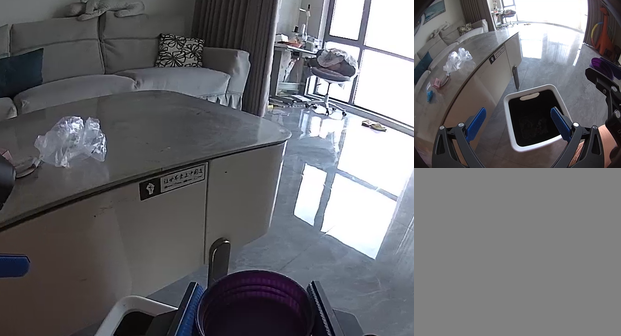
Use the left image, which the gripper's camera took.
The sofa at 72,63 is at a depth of 72.0 inches.
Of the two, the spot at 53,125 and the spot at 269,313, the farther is the spot at 53,125.
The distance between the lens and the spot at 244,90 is 94.6 inches.
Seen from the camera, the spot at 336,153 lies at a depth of 70.6 inches.
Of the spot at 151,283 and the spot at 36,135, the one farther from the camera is the spot at 36,135.
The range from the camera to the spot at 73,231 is 13.2 inches.
